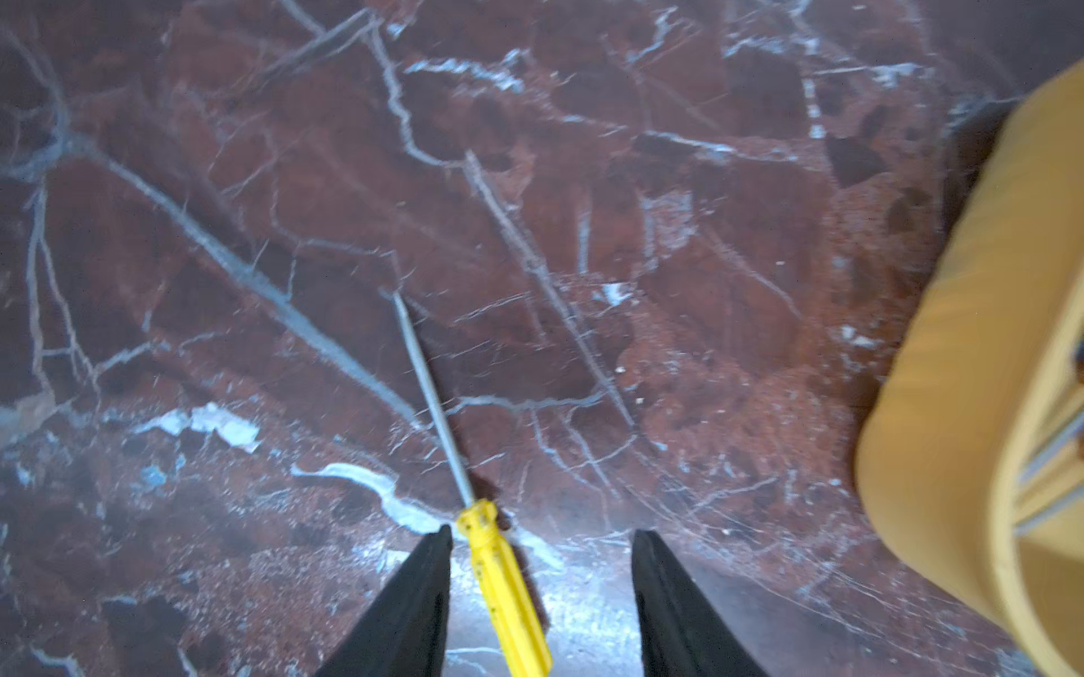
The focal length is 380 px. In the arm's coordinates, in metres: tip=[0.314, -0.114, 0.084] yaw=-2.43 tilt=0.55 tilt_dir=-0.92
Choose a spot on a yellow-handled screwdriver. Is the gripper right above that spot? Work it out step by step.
Yellow-handled screwdriver: at (499, 576)
Spot straight below the gripper: (534, 472)
Error right in the image ≈ -0.015 m
Error up in the image ≈ -0.034 m
Image right, in the arm's axes = (cos(yaw), sin(yaw)) = (cos(-2.43), sin(-2.43)) = (-0.757, -0.653)
Image up, in the arm's axes = (-sin(yaw), cos(yaw)) = (0.653, -0.757)
Move = error right × image right + error up × image up = -0.015 × (-0.757, -0.653) + (-0.034) × (0.653, -0.757) = (-0.011, 0.036) m
New position = tip + move = (0.314, -0.114) + (-0.011, 0.036) = (0.303, -0.078) m
Length of the move = √((-0.011)² + 0.036²) = 0.038 m
Lined up (within 0.02 m)? 0.038 ≥ 0.02, so no
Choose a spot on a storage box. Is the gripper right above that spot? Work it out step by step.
Storage box: at (968, 351)
Spot straight below the gripper: (534, 472)
Error right in the image ≈ 0.150 m
Error up in the image ≈ 0.047 m
Image right, in the arm's axes = (cos(yaw), sin(yaw)) = (cos(-2.43), sin(-2.43)) = (-0.757, -0.653)
Image up, in the arm's axes = (-sin(yaw), cos(yaw)) = (0.653, -0.757)
Move = error right × image right + error up × image up = 0.150 × (-0.757, -0.653) + 0.047 × (0.653, -0.757) = (-0.083, -0.134) m
New position = tip + move = (0.314, -0.114) + (-0.083, -0.134) = (0.231, -0.248) m
Length of the move = √((-0.083)² + (-0.134)²) = 0.158 m
Lined up (within 0.02 m)? 0.158 ≥ 0.02, so no
